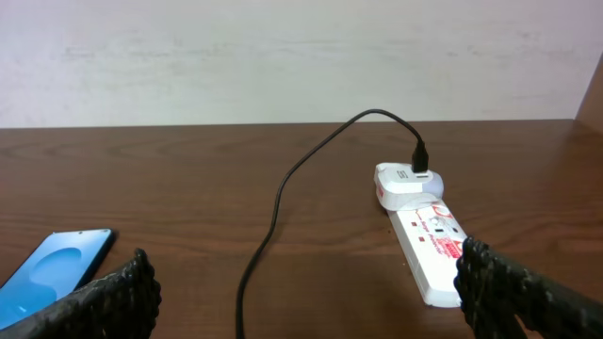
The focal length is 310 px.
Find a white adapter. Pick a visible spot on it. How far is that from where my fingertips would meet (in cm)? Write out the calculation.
Where the fingertips would meet: at (298, 280), depth: about 9.5 cm
White adapter: at (430, 234), depth: about 30.8 cm
Ahead = object depth - fingertip depth = 30.8 - 9.5 = 21.3 cm
Right of the fingertips: about 13.3 cm
Down from the fingertips: about 3.2 cm
Total distance = sqrt(ahead^2 + right^2 + down^2) = sqrt(21.3^2 + 13.3^2 + 3.2^2) = 25.3 cm
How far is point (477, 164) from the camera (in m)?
0.474
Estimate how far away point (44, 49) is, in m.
0.555
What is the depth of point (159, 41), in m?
0.546
